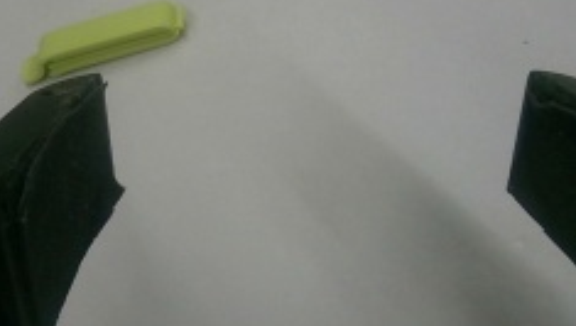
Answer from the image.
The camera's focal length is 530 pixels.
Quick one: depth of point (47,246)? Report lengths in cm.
7.4
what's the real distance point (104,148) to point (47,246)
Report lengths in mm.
24
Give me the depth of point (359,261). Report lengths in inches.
5.4
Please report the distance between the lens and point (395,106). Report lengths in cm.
15.4
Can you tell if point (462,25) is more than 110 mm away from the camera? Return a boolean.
true
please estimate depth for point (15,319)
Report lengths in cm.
7.1
